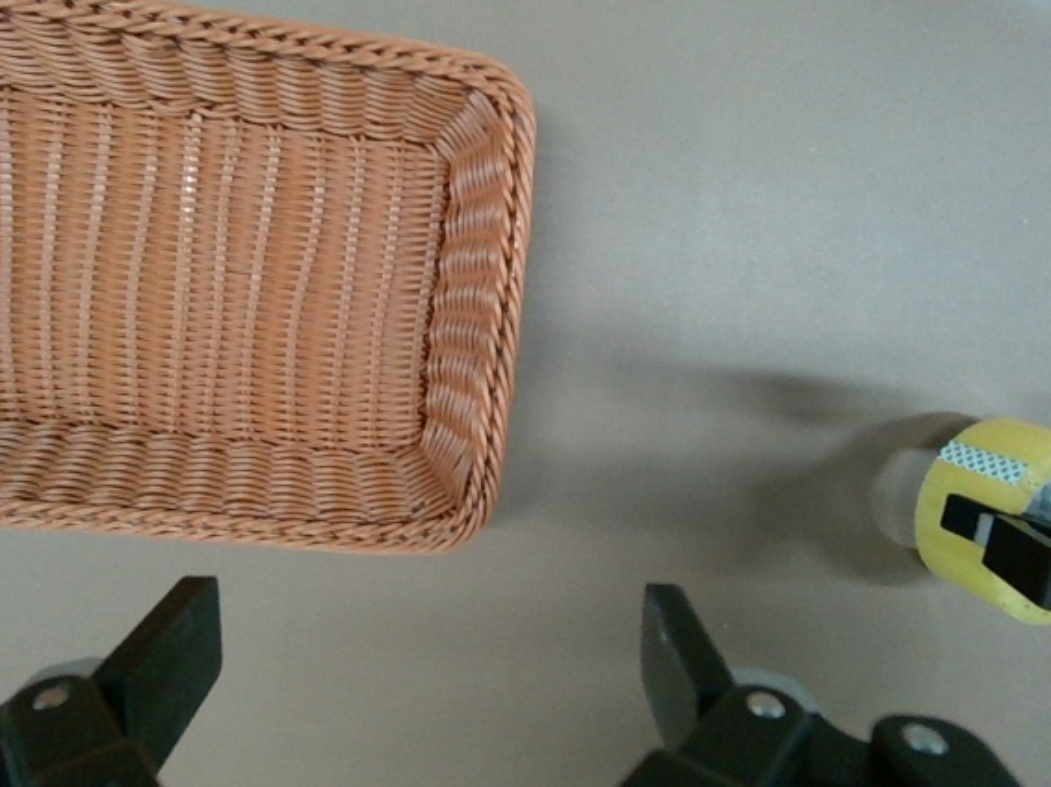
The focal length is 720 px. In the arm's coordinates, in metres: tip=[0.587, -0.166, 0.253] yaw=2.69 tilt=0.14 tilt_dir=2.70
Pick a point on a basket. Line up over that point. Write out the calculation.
Basket: pixel (491, 268)
Going straight down, the gripper lands at: (398, 423)
Offset right in the image ≈ 0.047 m
Offset up in the image ≈ 0.085 m
Image right, in the arm's axes = (cos(yaw), sin(yaw)) = (cos(2.69), sin(2.69)) = (-0.900, 0.436)
Image up, in the arm's axes = (-sin(yaw), cos(yaw)) = (-0.436, -0.900)
Move = offset right × image right + offset up × image up = 0.047 × (-0.900, 0.436) + 0.085 × (-0.436, -0.900) = (-0.079, -0.056) m
New position = tip + move = (0.587, -0.166) + (-0.079, -0.056) = (0.508, -0.222) m
Distance to move = √((-0.079)² + (-0.056)²) = 0.097 m
Lined up before moving (within 0.02 m)? 0.097 ≥ 0.02, so no
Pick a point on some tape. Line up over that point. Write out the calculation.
Tape: pixel (972, 516)
Going straight down, the gripper lands at: (398, 423)
Offset right in the image ≈ 0.326 m
Offset up in the image ≈ -0.063 m
Image right, in the arm's axes = (cos(yaw), sin(yaw)) = (cos(2.69), sin(2.69)) = (-0.900, 0.436)
Image up, in the arm's axes = (-sin(yaw), cos(yaw)) = (-0.436, -0.900)
Move = offset right × image right + offset up × image up = 0.326 × (-0.900, 0.436) + (-0.063) × (-0.436, -0.900) = (-0.266, 0.199) m
New position = tip + move = (0.587, -0.166) + (-0.266, 0.199) = (0.321, 0.033) m
Distance to move = √((-0.266)² + 0.199²) = 0.332 m
Lined up before moving (within 0.02 m)? 0.332 ≥ 0.02, so no
